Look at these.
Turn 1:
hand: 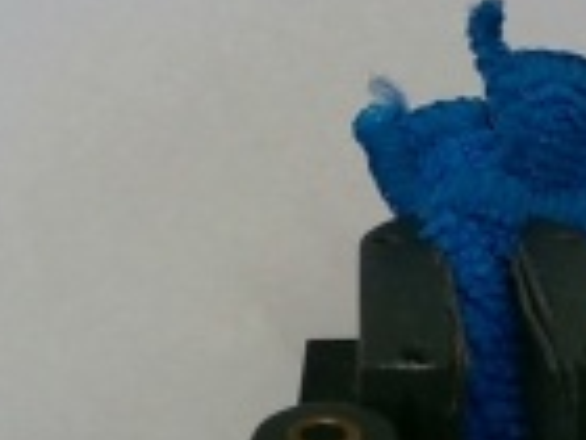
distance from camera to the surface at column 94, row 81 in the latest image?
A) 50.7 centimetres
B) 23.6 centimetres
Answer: B)
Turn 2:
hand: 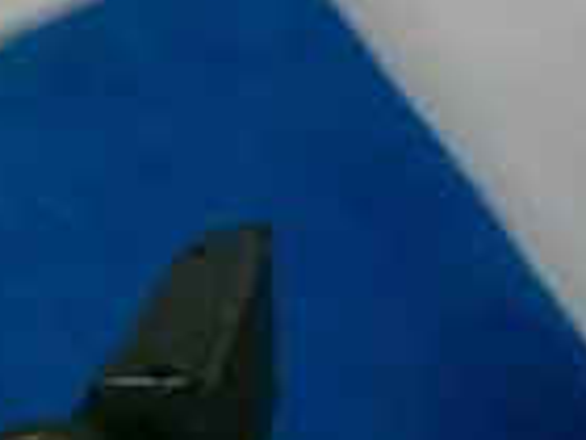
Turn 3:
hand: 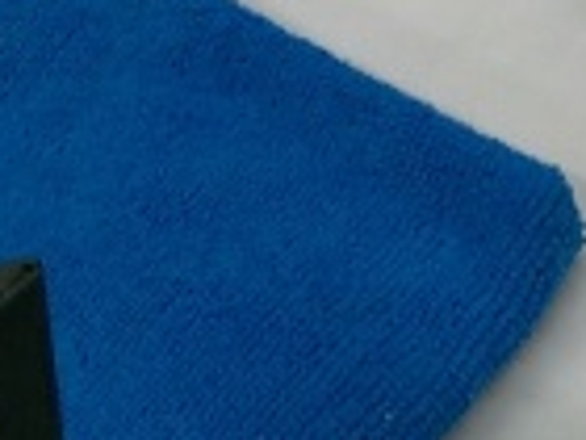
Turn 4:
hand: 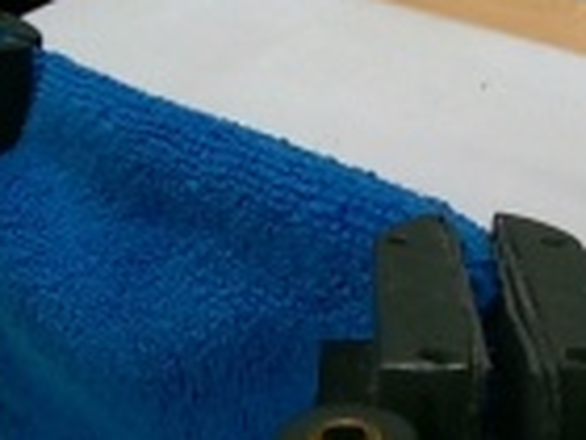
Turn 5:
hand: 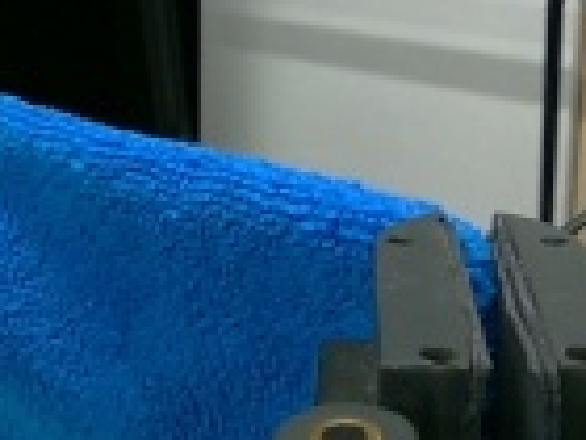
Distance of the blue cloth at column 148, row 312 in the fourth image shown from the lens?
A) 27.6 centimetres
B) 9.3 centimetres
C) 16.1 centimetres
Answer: C)
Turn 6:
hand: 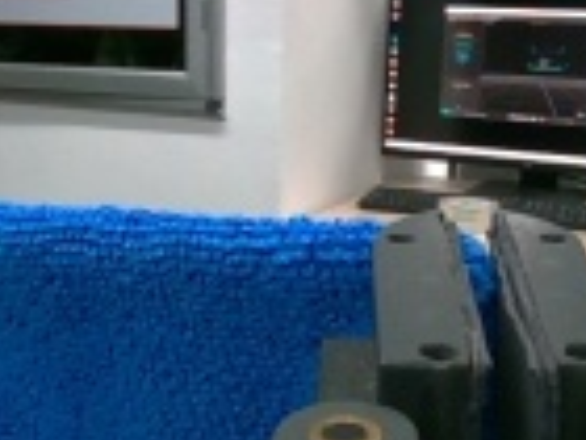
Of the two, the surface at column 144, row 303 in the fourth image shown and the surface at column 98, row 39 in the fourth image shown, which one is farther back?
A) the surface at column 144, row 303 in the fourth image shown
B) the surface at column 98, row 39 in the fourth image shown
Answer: B)
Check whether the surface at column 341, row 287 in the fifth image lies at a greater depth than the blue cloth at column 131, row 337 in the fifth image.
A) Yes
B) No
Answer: B)
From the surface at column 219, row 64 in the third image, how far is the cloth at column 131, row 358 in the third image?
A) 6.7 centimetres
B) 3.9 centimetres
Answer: A)
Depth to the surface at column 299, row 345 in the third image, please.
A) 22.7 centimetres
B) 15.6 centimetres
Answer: B)
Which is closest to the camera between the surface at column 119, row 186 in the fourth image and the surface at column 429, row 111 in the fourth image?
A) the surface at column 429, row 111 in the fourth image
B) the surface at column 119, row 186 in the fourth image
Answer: B)
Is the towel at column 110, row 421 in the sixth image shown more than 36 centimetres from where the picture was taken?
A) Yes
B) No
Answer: B)
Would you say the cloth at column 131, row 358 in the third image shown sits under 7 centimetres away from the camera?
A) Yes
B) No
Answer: B)
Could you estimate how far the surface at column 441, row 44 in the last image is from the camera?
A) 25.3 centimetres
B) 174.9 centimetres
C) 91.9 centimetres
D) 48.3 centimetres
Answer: B)
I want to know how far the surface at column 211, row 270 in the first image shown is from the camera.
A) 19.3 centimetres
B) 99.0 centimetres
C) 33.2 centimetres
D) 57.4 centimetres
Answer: A)
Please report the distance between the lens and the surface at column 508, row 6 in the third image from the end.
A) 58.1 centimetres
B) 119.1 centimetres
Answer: A)
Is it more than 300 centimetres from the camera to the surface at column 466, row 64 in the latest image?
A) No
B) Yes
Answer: A)
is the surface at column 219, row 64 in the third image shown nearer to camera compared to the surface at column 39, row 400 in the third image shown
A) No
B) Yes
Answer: A)
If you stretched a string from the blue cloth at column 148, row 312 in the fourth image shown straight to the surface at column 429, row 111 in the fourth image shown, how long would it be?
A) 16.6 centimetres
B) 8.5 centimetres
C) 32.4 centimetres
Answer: C)
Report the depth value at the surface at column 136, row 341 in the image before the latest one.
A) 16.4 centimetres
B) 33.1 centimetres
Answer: A)
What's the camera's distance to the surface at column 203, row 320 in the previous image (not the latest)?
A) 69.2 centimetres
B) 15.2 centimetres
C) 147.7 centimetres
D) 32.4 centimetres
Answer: B)
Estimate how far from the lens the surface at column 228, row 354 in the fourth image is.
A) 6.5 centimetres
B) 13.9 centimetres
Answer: B)
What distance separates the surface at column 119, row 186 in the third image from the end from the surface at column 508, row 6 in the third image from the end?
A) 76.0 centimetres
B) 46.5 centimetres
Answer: B)
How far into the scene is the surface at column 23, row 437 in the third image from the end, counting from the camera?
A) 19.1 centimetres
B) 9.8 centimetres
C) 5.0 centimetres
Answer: A)
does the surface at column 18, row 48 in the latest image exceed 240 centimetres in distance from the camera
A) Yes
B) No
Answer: B)
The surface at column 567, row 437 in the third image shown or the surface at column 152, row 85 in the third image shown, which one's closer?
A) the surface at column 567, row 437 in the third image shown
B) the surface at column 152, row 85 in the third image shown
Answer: A)
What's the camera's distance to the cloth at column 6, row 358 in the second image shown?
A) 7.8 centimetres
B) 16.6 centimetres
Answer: B)
